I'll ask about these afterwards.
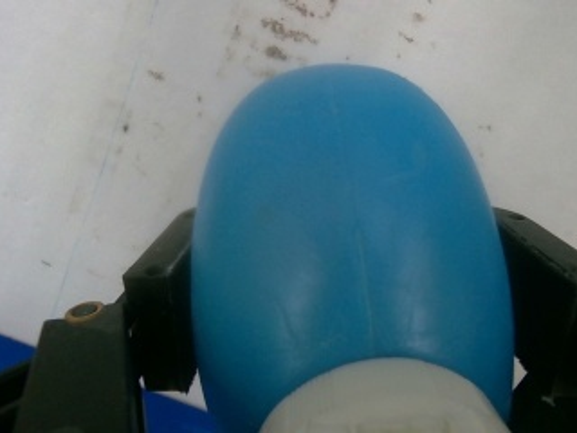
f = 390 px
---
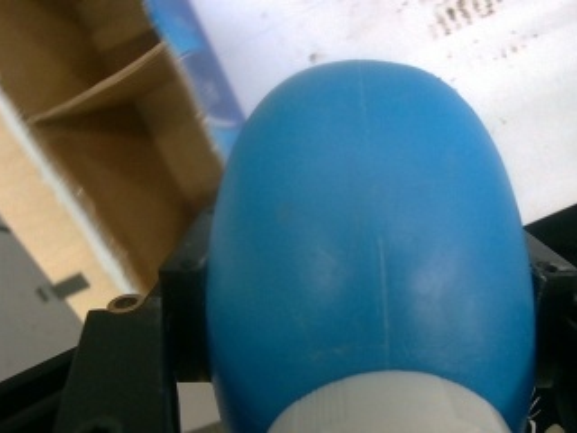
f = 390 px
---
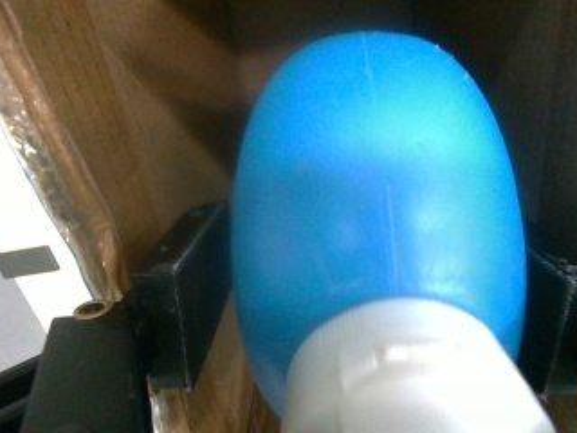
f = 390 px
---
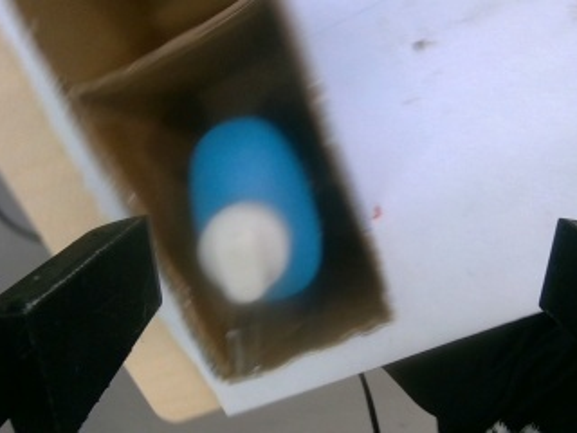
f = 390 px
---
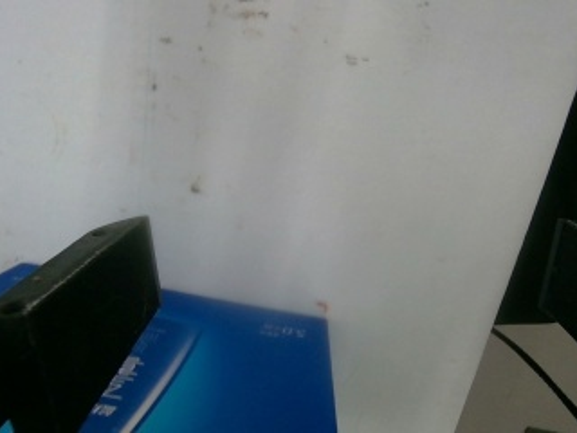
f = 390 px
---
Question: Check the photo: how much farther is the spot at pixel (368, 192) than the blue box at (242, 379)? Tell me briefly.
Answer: Just about 5.3 cm.

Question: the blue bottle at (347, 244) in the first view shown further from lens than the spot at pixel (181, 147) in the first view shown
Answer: No

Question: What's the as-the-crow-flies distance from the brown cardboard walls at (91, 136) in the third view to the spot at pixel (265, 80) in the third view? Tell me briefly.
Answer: Looks like 15.6 cm.

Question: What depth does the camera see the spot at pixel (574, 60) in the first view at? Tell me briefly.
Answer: Somewhere near 19.4 cm.

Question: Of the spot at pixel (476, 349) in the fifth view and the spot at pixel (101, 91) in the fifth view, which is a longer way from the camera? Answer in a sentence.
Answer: The spot at pixel (476, 349) in the fifth view is the farther one.

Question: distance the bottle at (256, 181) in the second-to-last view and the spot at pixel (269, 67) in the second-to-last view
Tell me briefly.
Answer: Close to 17.1 cm.

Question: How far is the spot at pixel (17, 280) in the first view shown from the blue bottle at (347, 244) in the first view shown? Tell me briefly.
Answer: Roughly 24.0 cm.

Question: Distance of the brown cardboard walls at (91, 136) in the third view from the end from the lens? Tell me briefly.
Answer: Looks like 6.3 cm.

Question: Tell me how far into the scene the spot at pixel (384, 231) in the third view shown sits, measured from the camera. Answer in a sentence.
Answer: The camera is 6.0 cm from the spot at pixel (384, 231) in the third view shown.

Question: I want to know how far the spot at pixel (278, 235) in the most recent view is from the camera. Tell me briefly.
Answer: Maybe 30.2 cm.

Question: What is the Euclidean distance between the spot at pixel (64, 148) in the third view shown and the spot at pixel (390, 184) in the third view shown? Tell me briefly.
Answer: Straight line: 5.2 cm.

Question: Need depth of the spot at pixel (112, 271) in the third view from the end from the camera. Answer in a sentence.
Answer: The spot at pixel (112, 271) in the third view from the end sits about 6.5 cm away.

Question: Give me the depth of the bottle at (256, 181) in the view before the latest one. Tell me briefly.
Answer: Around 16.7 cm.

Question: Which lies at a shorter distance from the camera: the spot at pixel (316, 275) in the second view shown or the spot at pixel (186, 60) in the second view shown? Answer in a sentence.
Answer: The spot at pixel (316, 275) in the second view shown is closest.

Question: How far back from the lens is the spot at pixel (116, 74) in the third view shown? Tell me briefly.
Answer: Maybe 7.1 cm.

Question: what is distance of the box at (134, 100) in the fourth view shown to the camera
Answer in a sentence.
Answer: Its depth is about 20.7 cm.

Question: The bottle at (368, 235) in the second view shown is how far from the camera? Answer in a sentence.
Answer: The camera is 6.6 cm from the bottle at (368, 235) in the second view shown.

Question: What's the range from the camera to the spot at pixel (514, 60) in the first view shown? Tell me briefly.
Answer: Roughly 19.5 cm.

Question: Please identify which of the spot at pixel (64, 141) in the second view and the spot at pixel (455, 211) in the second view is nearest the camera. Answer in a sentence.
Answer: The spot at pixel (455, 211) in the second view is closest.

